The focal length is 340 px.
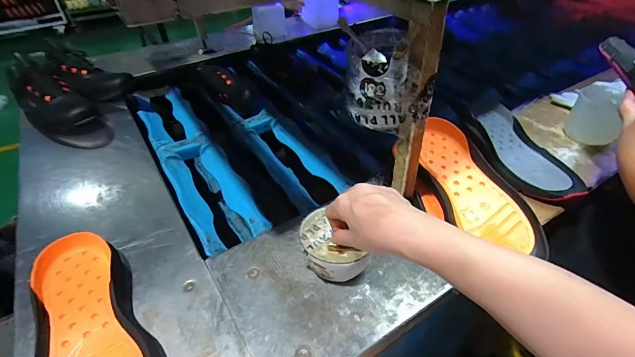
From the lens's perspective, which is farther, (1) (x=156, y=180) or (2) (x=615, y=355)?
(1) (x=156, y=180)

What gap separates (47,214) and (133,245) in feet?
0.654

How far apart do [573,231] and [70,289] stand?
77.9 cm

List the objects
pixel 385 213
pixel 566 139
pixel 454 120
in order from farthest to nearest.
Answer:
pixel 454 120 → pixel 566 139 → pixel 385 213

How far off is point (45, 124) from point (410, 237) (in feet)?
3.034

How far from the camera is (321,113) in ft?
3.093

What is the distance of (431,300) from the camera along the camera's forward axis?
449 millimetres

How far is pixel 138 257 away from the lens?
522mm

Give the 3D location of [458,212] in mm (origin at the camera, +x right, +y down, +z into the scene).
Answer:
(212, 51, 514)

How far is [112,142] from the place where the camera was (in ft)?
2.590

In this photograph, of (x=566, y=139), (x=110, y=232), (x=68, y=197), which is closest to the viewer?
(x=110, y=232)

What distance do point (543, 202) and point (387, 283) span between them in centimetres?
31.8

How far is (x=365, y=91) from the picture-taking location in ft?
1.436

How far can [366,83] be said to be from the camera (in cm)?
43.2

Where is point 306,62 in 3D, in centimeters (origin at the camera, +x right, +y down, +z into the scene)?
(-3.4, -38.4, 114.1)

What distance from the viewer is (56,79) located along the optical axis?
0.873 metres

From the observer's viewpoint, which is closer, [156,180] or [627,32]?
[156,180]

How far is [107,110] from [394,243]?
0.915 metres

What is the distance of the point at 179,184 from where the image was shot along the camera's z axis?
74.1 centimetres

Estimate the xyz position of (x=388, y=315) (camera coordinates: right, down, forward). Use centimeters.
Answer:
(9.2, 17.7, 43.9)

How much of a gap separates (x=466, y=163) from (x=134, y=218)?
568 mm

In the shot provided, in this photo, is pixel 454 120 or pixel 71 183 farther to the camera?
pixel 454 120

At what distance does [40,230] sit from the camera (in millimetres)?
579
